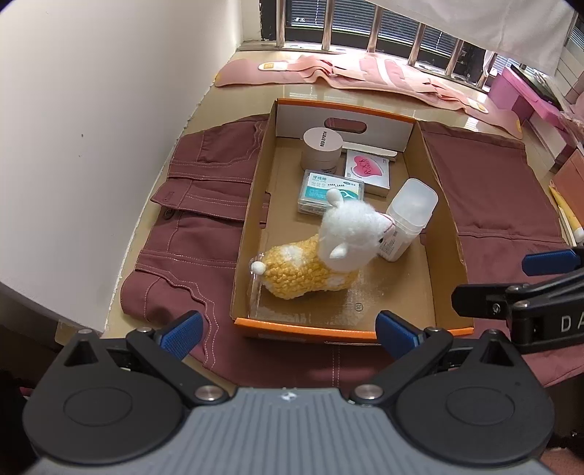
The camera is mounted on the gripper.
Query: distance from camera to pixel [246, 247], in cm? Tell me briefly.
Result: The range from the camera to pixel [246, 247] is 25.7cm.
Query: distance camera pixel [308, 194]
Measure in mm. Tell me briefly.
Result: Pixel [308, 194] is at a depth of 326mm.
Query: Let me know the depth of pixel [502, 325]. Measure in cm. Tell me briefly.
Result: The distance from the camera to pixel [502, 325] is 27.7cm.
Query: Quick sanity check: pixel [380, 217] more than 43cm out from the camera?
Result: nope
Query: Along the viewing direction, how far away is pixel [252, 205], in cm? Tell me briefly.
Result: The camera is separated from pixel [252, 205] by 27.7cm.
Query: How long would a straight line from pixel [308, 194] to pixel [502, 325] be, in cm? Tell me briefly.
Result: A string stretched from pixel [308, 194] to pixel [502, 325] would measure 31.8cm.
